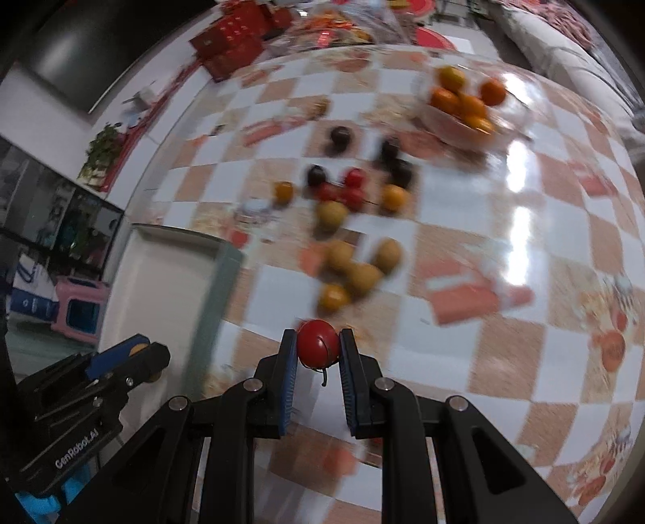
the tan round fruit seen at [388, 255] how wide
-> 2.0 centimetres
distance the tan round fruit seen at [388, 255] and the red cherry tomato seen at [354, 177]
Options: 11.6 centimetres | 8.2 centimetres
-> 8.2 centimetres
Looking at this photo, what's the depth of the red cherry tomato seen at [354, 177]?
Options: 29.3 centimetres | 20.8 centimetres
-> 20.8 centimetres
